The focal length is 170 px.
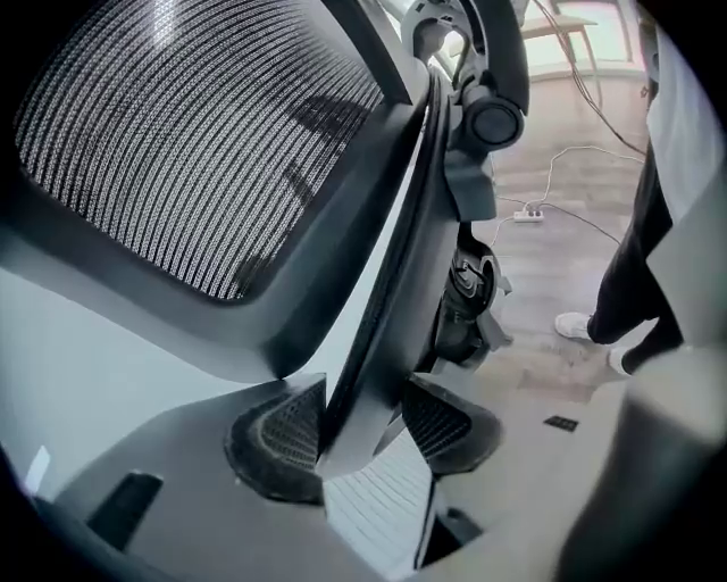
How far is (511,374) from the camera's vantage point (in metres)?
0.676

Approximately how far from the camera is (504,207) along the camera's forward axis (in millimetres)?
939

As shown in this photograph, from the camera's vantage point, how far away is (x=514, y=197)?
2.972 ft

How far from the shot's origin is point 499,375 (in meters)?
0.716

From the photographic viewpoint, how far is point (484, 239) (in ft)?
3.252

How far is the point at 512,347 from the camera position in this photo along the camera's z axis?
2.381ft

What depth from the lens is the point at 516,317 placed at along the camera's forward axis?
2.480 feet
